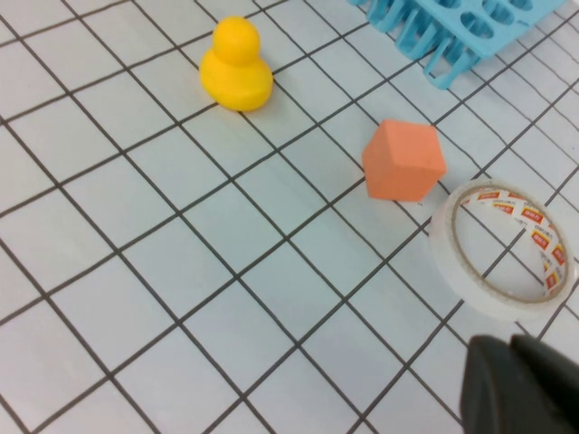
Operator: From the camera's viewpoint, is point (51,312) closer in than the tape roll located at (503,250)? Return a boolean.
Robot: true
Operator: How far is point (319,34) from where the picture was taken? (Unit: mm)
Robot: 416 millimetres.
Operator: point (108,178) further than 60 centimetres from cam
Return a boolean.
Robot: false
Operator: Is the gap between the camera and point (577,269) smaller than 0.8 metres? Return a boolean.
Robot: true
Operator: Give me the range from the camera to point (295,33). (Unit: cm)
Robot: Roughly 40.8 centimetres.
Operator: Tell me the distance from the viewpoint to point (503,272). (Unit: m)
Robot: Looks like 0.358 metres.
